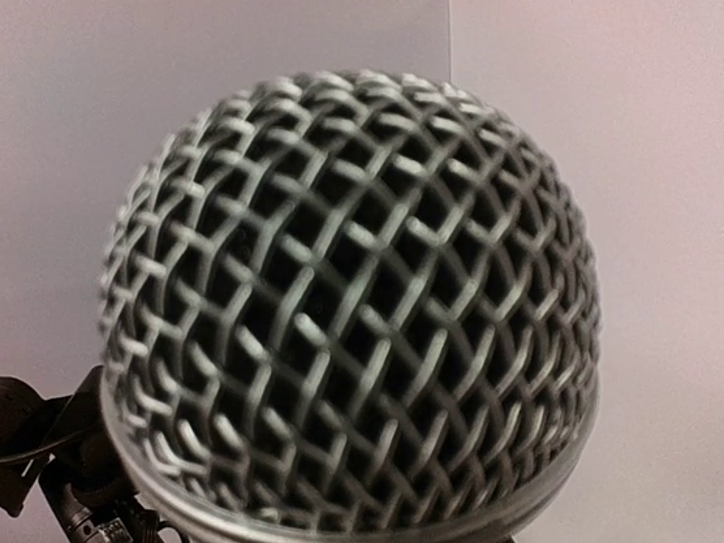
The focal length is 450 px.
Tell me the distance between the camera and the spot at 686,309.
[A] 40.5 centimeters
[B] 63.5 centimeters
A
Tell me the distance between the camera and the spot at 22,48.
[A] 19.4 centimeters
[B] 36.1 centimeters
B
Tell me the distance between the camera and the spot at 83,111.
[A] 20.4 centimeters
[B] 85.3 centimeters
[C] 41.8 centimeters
C
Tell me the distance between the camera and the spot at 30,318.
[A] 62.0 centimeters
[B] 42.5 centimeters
B
